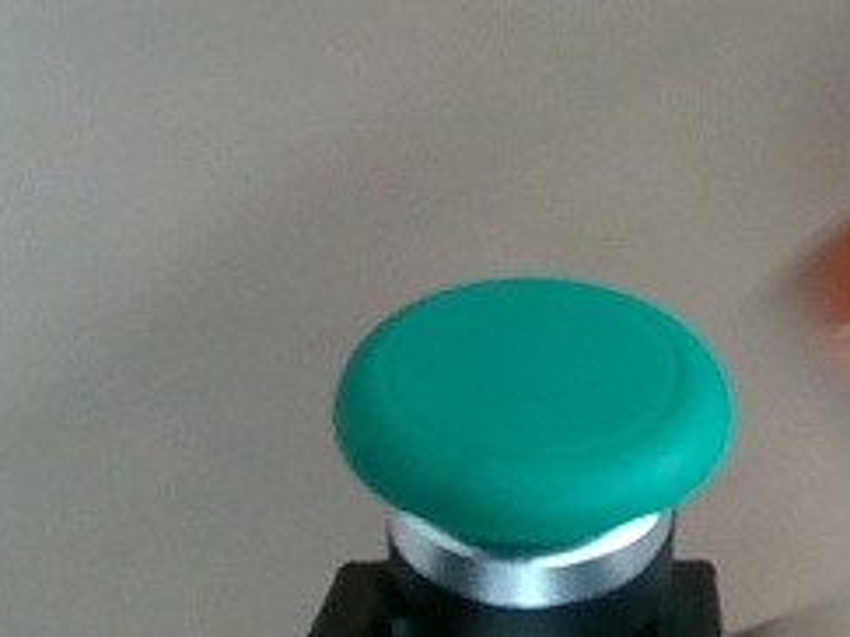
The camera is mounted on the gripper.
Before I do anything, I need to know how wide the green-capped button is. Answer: The true width of the green-capped button is 4.0 centimeters.
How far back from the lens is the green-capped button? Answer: From where the picture was taken, the green-capped button is about 13.4 centimeters away.
